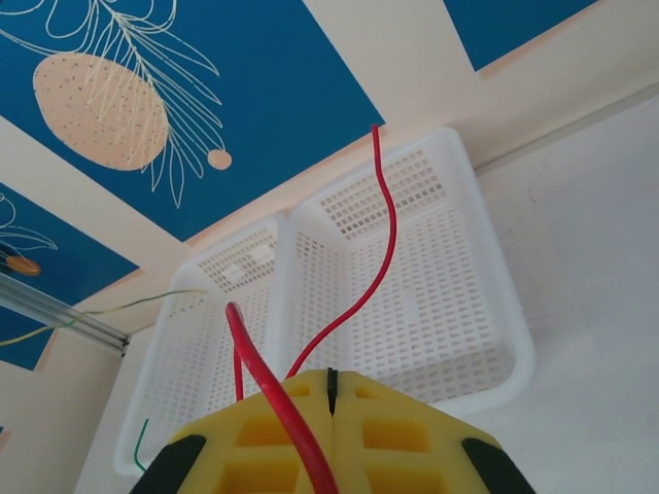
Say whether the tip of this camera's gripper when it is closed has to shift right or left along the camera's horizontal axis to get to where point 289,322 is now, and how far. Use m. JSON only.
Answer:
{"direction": "left", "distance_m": 0.046}

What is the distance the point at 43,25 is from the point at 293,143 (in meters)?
0.32

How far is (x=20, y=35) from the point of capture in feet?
1.52

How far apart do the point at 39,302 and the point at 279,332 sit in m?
0.67

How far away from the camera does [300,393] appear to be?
81 millimetres

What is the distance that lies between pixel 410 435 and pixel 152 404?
60.3cm

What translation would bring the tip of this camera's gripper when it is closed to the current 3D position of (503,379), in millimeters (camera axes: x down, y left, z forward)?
(94, -168, 294)

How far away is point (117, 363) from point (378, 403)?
1.05 meters

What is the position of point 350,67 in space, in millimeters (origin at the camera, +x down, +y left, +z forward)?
(-216, -28, 485)

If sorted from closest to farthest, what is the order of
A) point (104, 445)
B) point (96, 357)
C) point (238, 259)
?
point (238, 259) → point (104, 445) → point (96, 357)

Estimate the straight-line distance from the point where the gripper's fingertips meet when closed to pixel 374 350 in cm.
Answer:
41.5

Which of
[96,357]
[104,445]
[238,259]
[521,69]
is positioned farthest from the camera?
[96,357]

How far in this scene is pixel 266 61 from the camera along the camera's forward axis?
0.48 meters

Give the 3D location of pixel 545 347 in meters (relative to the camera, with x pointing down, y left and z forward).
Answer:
(0.097, -0.209, 0.386)

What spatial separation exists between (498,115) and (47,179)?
2.187 ft

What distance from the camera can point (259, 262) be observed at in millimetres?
690

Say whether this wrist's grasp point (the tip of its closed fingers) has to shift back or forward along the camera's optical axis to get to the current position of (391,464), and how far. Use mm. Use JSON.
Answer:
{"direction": "back", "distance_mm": 35}

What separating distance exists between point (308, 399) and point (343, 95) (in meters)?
0.49

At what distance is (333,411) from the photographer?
0.07 metres

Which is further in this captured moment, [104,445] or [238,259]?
[104,445]

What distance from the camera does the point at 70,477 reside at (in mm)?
791

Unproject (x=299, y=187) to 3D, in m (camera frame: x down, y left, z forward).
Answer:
(-0.091, 0.044, 0.625)

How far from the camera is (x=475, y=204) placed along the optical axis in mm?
403

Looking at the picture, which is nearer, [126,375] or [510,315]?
[510,315]

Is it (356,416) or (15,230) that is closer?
(356,416)

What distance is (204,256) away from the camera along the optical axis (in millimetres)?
702

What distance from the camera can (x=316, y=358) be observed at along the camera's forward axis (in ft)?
1.58
